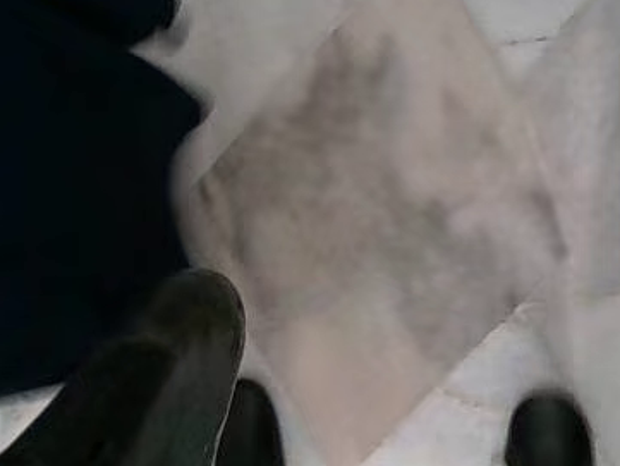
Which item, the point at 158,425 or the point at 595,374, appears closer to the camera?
the point at 158,425

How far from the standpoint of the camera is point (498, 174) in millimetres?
613

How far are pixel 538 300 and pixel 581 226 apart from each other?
0.074m

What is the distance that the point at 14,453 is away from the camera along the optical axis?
0.215 feet

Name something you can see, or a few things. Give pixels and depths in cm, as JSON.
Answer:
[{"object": "marble floor", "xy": [389, 179], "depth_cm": 64.4}]

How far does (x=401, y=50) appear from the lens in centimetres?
64.9

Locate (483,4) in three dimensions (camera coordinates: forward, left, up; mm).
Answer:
(628, -160, 209)

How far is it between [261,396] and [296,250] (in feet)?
0.470

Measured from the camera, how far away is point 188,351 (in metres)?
0.078

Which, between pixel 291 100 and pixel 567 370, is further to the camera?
pixel 291 100

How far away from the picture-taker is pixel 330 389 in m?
0.648

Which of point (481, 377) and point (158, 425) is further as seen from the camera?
point (481, 377)

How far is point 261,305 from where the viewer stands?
0.675m

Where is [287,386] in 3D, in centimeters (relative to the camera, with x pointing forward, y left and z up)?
(66.2, 2.0, -14.6)

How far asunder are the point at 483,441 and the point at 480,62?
33.9 cm

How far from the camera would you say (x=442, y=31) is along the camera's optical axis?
638mm

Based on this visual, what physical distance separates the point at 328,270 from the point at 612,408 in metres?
0.277

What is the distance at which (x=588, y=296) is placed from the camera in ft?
1.909
